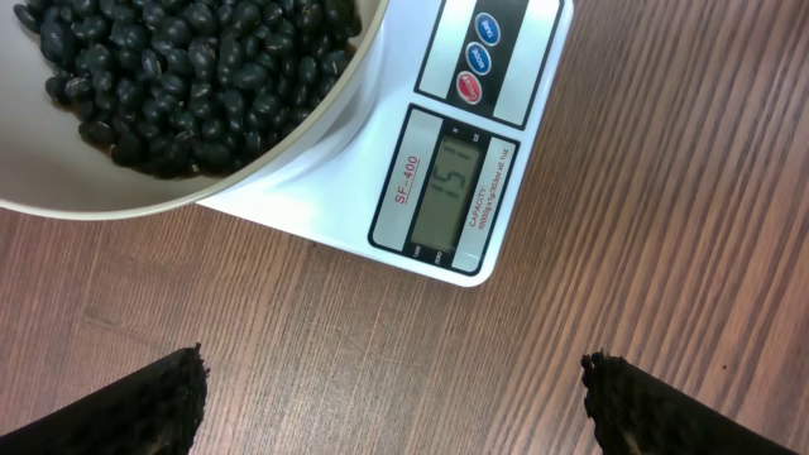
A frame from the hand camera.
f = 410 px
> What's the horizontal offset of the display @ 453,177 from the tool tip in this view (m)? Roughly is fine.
Right: 0.02 meters
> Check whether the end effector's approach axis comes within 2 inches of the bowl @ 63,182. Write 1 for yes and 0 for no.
0
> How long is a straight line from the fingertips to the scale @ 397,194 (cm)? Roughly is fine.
11 centimeters
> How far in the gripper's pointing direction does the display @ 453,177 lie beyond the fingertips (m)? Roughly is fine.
0.11 meters
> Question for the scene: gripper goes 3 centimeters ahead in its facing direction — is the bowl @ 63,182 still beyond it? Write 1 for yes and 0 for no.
1
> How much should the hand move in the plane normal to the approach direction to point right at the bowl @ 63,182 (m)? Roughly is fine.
Left: 0.11 meters, then up: 0.03 meters
